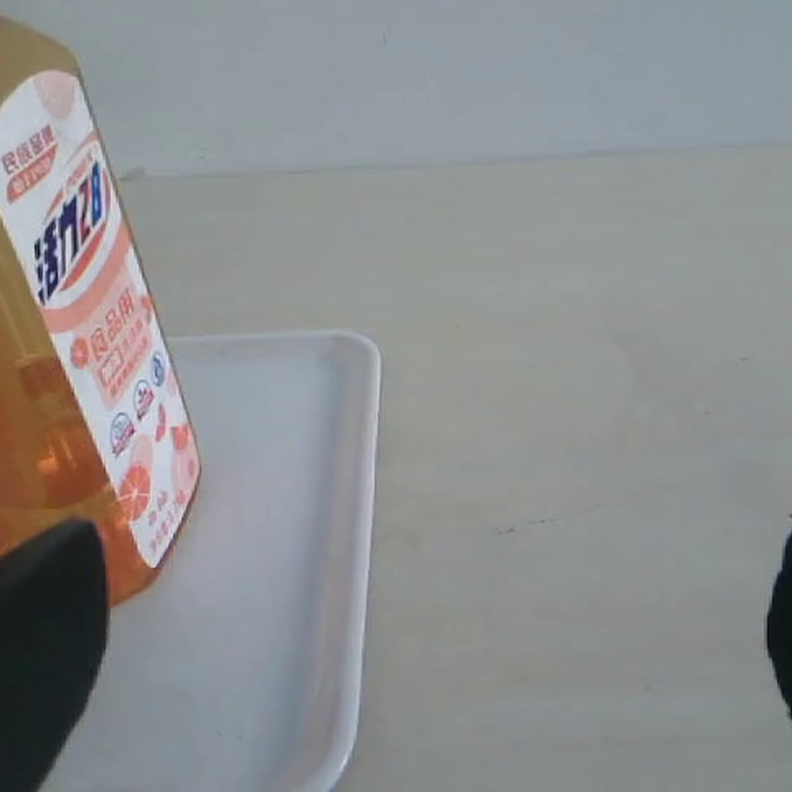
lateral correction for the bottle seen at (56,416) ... left
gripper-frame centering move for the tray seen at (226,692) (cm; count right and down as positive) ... [-7.5, 13.1]
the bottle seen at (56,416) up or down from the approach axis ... down
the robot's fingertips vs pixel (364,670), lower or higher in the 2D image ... higher
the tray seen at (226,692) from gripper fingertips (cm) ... 19.3
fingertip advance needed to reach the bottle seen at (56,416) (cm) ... 13.7
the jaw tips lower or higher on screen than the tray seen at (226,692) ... higher
